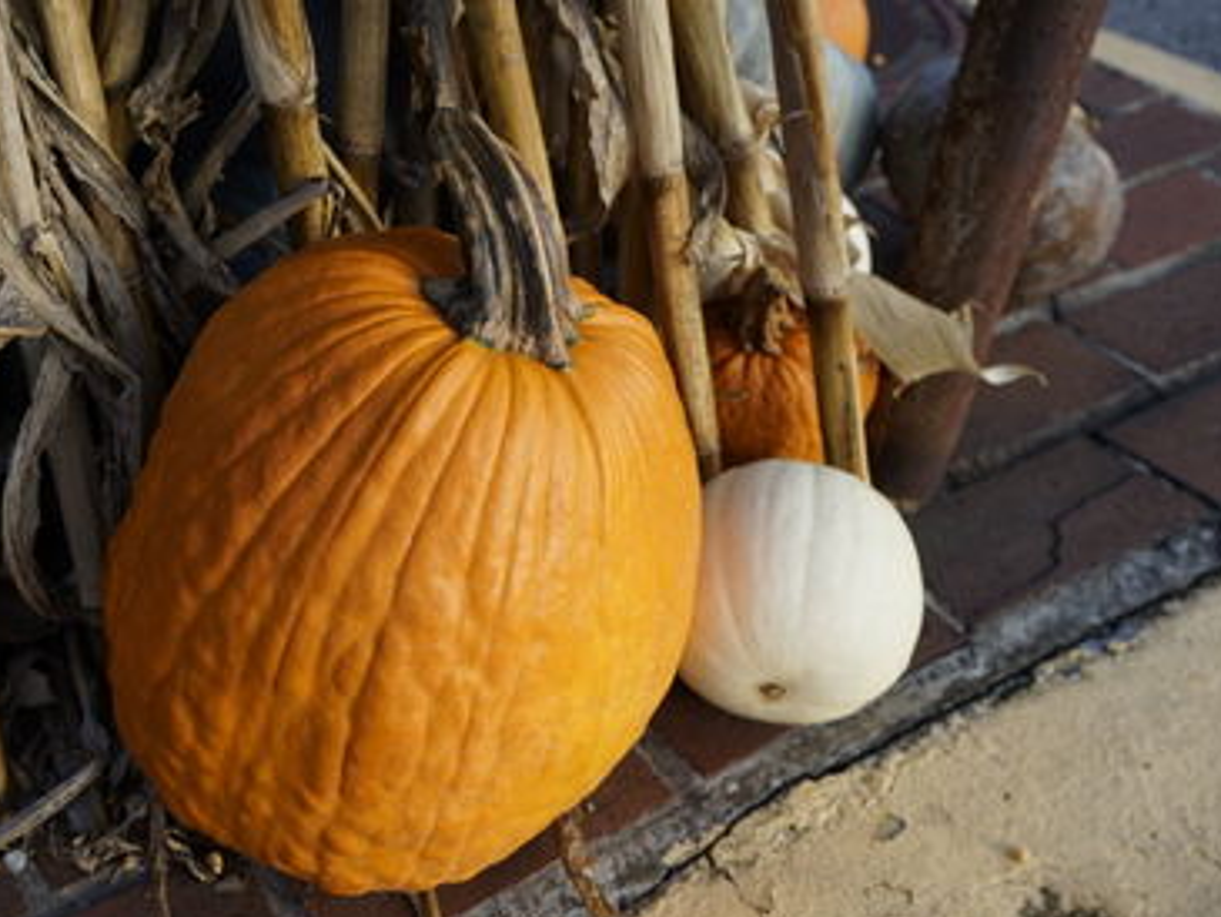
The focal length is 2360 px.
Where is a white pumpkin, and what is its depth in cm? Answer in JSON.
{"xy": [801, 594], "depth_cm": 113.0}
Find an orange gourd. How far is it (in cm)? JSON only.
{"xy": [396, 570], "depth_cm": 98.2}
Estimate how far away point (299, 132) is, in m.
1.097
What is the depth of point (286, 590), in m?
0.992
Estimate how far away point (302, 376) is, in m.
0.995
